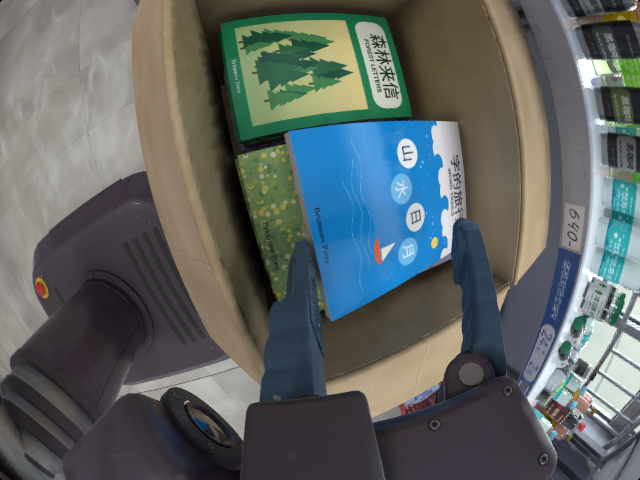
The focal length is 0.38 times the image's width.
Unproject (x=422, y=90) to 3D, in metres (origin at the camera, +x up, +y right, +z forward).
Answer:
(0.217, 0.149, 0.280)

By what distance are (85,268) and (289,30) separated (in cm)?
50.6

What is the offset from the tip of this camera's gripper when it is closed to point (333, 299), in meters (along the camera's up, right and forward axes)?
(-0.038, 0.019, 0.003)

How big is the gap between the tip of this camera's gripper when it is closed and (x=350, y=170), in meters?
0.079

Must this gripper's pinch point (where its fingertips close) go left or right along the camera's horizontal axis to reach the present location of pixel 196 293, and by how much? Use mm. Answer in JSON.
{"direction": "left", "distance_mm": 109}

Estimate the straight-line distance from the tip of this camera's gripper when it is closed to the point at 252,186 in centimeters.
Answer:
8.6

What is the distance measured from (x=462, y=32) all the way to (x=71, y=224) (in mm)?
686

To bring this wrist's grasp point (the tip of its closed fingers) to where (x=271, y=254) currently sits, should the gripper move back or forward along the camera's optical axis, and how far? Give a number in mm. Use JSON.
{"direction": "forward", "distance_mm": 34}

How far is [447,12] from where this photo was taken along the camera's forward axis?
0.549 feet

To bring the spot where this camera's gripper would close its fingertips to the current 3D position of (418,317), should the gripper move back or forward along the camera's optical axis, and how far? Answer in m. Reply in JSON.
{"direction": "forward", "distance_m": 0.028}

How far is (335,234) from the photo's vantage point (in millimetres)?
194

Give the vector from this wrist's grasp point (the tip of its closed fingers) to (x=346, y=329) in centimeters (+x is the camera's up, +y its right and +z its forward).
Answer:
(-8.1, 3.5, 3.9)

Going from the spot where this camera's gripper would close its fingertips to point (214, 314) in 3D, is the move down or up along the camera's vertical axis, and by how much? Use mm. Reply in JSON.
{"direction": "down", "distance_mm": 47}

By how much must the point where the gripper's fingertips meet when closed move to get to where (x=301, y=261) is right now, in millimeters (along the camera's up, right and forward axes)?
(0, -6, -38)

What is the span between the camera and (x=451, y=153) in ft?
0.814

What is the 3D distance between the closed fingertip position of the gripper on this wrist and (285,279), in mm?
61

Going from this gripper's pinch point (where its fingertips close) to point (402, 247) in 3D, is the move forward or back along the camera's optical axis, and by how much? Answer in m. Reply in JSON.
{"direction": "forward", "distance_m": 0.031}

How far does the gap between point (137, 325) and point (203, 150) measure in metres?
0.359

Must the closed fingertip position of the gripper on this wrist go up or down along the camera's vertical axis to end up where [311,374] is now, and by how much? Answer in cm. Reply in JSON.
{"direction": "down", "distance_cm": 3.8}

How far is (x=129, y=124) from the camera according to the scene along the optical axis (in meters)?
0.399
